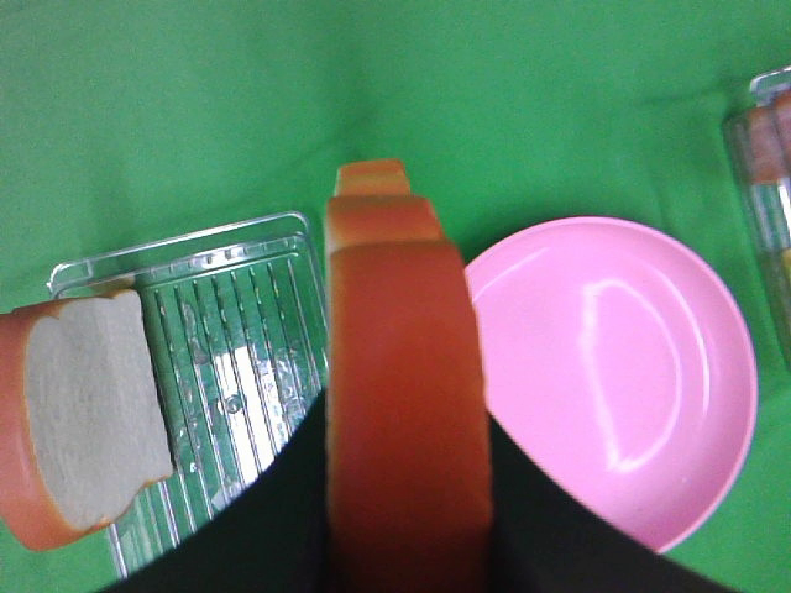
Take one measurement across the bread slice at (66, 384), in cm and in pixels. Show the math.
Real span ~ 9.7 cm
Edge pixels: (52, 301), (93, 530)
Span in the image = sqrt((93 - 52)**2 + (530 - 301)**2) = 233 px
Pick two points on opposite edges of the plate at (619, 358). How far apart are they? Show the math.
Real span ~ 19.9 cm
Edge pixels: (501, 242), (734, 476)
Span in the image = sqrt((734 - 501)**2 + (476 - 242)**2) = 330 px
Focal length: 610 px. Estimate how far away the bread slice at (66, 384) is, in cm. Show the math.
Depth = focal length * real span / span in the image = 610 * 9.7 / 233 = 25.4 cm
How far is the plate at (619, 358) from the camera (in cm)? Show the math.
Depth = focal length * real span / span in the image = 610 * 19.9 / 330 = 36.8 cm
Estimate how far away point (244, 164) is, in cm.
37.1
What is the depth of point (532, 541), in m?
0.068
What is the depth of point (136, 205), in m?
0.364
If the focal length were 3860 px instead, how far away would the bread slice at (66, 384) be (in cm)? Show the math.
Depth = focal length * real span / span in the image = 3860 * 9.7 / 233 = 160.7 cm
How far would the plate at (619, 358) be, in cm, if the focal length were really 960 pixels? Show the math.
Depth = focal length * real span / span in the image = 960 * 19.9 / 330 = 57.9 cm
